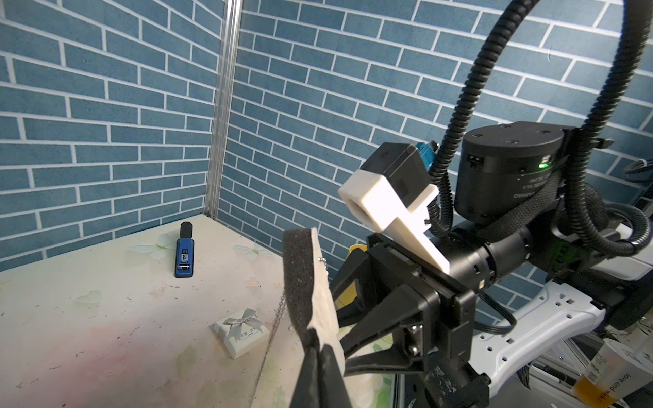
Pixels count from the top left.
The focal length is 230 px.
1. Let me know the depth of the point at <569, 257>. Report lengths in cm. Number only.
19.4
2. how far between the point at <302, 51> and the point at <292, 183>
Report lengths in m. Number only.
0.333
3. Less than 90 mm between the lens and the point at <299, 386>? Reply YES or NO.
YES
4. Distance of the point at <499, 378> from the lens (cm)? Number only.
30.9
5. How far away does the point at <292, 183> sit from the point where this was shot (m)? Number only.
0.711
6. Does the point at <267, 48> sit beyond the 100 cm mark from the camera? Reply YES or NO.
NO
